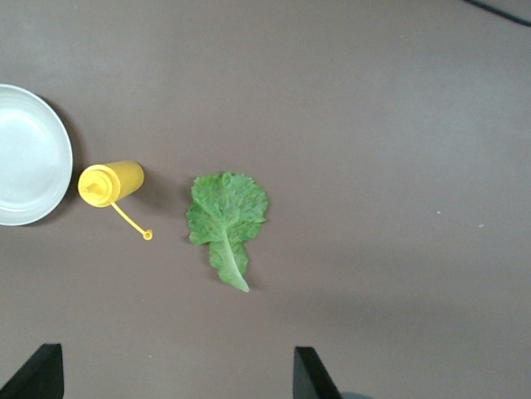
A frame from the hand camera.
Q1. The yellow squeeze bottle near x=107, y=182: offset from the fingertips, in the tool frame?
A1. Left: 3.9 inches, then up: 2.4 inches, then forward: 11.2 inches

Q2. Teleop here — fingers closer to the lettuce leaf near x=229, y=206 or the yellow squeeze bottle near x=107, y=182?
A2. The yellow squeeze bottle

